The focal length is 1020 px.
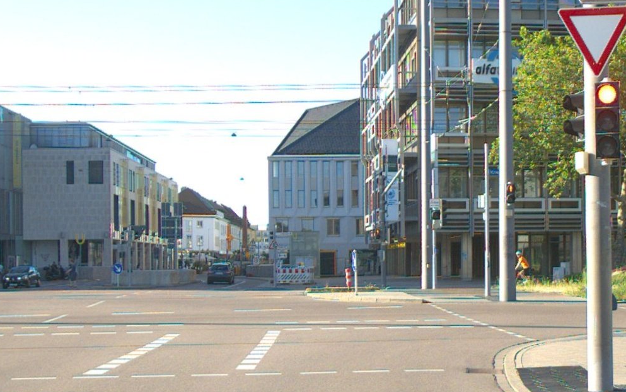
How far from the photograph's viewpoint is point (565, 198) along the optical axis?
65826 millimetres

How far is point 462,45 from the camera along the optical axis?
67449 millimetres

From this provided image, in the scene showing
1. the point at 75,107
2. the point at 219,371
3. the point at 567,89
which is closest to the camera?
the point at 219,371

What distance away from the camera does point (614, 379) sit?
11.6 m

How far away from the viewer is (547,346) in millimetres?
16369

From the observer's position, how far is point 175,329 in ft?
67.4

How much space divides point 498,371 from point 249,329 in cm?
815

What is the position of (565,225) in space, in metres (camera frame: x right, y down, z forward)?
(16.56, 1.79, 65.82)

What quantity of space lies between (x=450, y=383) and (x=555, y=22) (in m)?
4.11

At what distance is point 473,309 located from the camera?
25.4 meters

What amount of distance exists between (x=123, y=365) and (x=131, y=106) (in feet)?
79.0

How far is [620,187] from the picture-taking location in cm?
6604

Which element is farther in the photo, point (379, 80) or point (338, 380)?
point (379, 80)

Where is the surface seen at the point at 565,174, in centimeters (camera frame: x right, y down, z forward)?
(1529, -126, 6081)

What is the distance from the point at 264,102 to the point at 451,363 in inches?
955

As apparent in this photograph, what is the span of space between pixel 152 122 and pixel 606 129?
105ft

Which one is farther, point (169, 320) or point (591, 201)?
point (591, 201)

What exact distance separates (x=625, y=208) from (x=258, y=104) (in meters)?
37.7

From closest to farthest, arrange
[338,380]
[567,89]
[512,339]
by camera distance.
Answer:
[338,380] → [512,339] → [567,89]

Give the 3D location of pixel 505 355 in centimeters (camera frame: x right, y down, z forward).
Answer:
(291, 228, 1511)

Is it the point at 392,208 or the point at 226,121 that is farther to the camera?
the point at 392,208

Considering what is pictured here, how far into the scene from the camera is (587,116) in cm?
5678

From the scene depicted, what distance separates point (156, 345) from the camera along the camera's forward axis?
17234 mm
